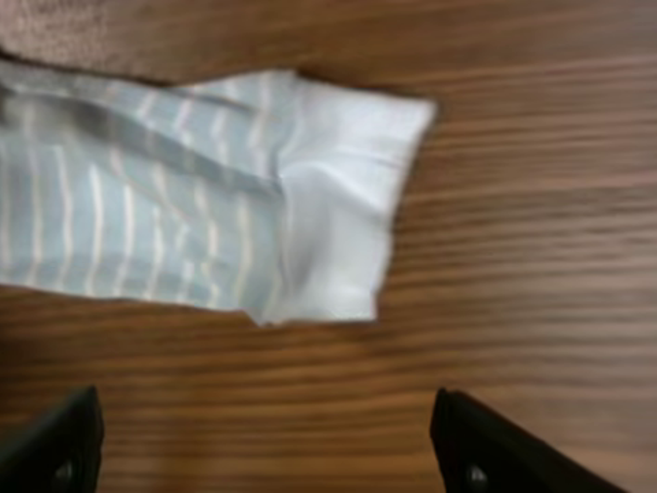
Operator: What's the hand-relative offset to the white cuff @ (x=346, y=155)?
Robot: Should be 1.8 cm to the right, 4.4 cm up and 4.5 cm forward.
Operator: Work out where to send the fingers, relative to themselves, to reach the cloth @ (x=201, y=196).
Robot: 2.2 cm to the left, 3.0 cm up and 5.3 cm forward from the fingertips.
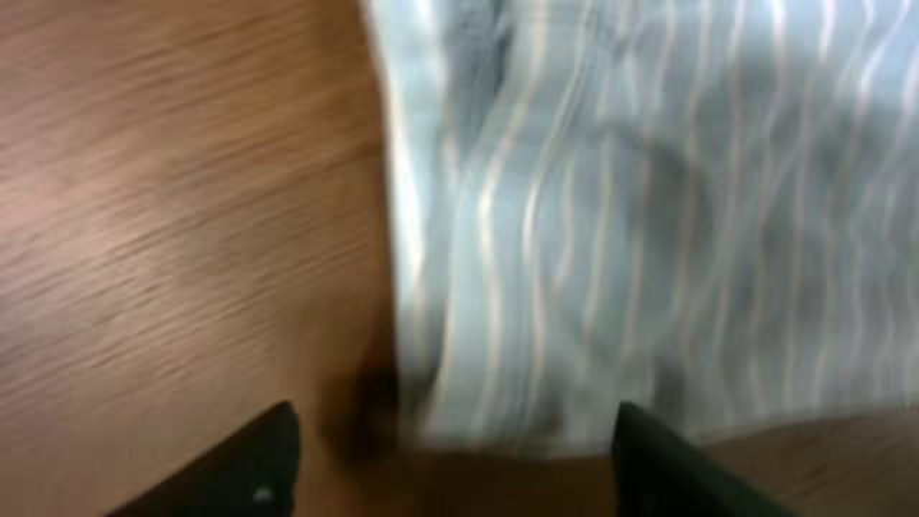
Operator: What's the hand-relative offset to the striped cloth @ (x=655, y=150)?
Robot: Should be 4.8 cm to the right, 4.6 cm up and 4.3 cm forward.
